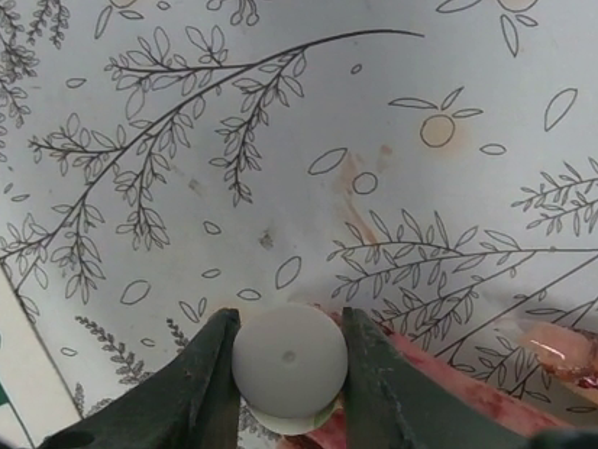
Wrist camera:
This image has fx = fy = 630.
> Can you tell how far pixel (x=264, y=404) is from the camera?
From the lens, pixel (x=264, y=404) is about 121 mm away.
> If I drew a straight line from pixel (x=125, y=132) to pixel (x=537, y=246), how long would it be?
A straight line from pixel (x=125, y=132) to pixel (x=537, y=246) would be 113 mm long.
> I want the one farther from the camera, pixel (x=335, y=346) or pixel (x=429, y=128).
Of pixel (x=335, y=346) and pixel (x=429, y=128), the camera is farther from pixel (x=429, y=128).
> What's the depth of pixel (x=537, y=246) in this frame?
The range from the camera to pixel (x=537, y=246) is 159 mm.
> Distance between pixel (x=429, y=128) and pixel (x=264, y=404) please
Measured point to point, pixel (x=429, y=128) and pixel (x=264, y=404) are 81 mm apart.
